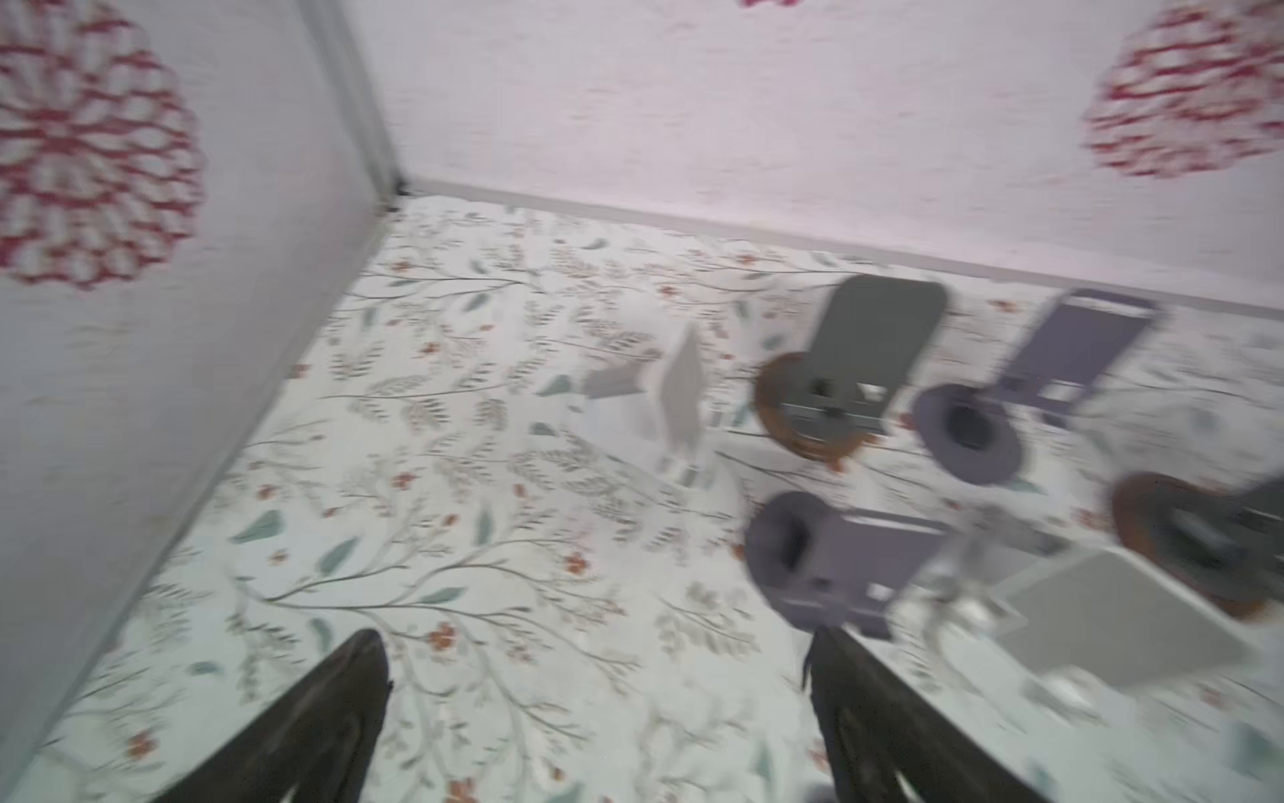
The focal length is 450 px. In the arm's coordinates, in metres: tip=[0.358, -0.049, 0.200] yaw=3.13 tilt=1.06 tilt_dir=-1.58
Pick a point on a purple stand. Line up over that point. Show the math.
Purple stand: pixel (831, 561)
Where the gripper would land: (601, 696)
Gap right in the image ≈ 0.118 m
Gap up in the image ≈ 0.051 m
Image right, in the arm's axes = (cos(yaw), sin(yaw)) = (cos(3.13), sin(3.13)) = (-1.000, 0.012)
Image up, in the arm's axes = (-sin(yaw), cos(yaw)) = (-0.012, -1.000)
Move = gap right · image right + gap up · image up = 0.118 · (-1.000, 0.012) + 0.051 · (-0.012, -1.000) = (-0.119, -0.050) m
Goal = tip + move = (0.358, -0.049) + (-0.119, -0.050) = (0.239, -0.099) m
Length of the move = √((-0.119)² + (-0.050)²) = 0.129 m
Lined up already (within 0.02 m)? 0.129 ≥ 0.02, so no
